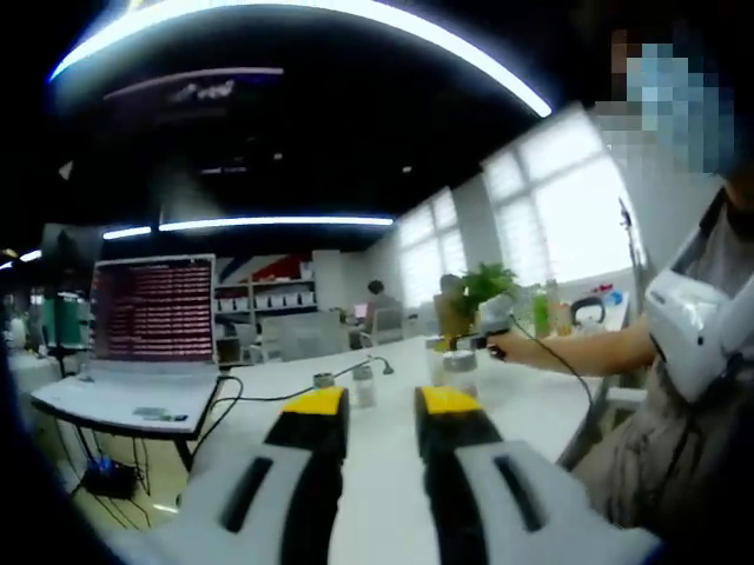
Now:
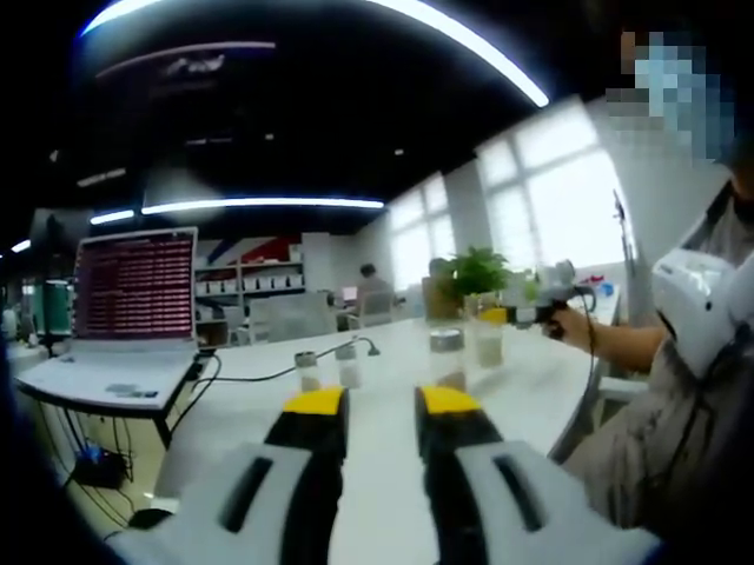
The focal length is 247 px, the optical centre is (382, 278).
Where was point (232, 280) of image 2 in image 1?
[244, 298]
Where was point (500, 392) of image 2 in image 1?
[511, 407]
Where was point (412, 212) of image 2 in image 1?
[422, 228]
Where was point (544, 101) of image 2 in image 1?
[547, 111]
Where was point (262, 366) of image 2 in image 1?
[280, 386]
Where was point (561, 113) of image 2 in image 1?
[564, 121]
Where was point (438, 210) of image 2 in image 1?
[448, 225]
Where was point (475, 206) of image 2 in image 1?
[483, 220]
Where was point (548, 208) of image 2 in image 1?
[555, 219]
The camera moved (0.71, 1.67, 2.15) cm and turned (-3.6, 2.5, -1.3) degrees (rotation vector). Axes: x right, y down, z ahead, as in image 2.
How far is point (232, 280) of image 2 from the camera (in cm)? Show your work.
Same point in image 1: (244, 298)
Lens distortion: too large to triangulate
Estimated depth ≈ 439.7 cm
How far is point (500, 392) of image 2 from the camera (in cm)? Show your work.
Same point in image 1: (511, 407)
Lens distortion: too large to triangulate
Estimated depth ≈ 35.5 cm
